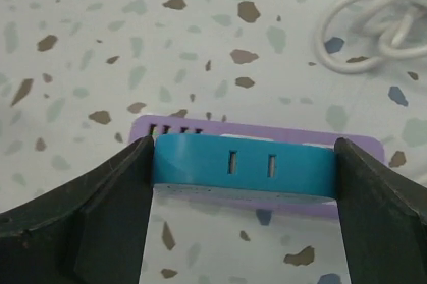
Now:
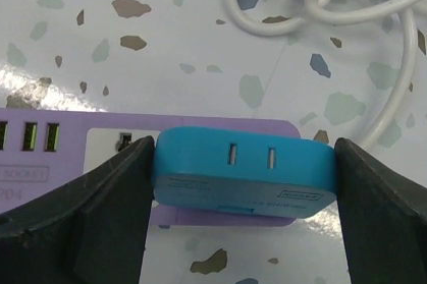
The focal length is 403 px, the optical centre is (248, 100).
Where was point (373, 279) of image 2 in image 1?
on the gripper
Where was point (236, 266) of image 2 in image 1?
[322, 261]
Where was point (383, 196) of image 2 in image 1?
on the gripper
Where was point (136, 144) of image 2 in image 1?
on the gripper
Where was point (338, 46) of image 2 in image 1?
[415, 79]
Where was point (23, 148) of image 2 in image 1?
hidden
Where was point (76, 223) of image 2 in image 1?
on the gripper
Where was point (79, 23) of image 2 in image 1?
[207, 70]
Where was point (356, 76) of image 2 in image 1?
out of view
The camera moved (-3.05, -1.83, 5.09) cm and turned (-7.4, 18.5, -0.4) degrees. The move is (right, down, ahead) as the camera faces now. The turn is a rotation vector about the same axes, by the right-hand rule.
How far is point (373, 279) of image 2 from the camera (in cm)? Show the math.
In image 1: it moves with the camera, so can't triangulate
Depth ≈ 10.1 cm
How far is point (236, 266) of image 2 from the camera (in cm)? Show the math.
In image 1: (322, 261)
Lens distortion: small
With the camera's turn undone = (322, 261) rotated by (7.4, -18.5, 0.4) degrees = (189, 202)
Disparity in y = 202 − 266 = -64 px
Pixels from centre = 202 − 100 = 102 px
Depth = (focal length × move down − pixels from centre × move ahead) ÷ disparity = (403 × (-1.83) − 102 × 5.09) ÷ (-64) = (-737.49 − 519.18) ÷ (-64) = -1256.67 ÷ (-64) = 19.6 cm
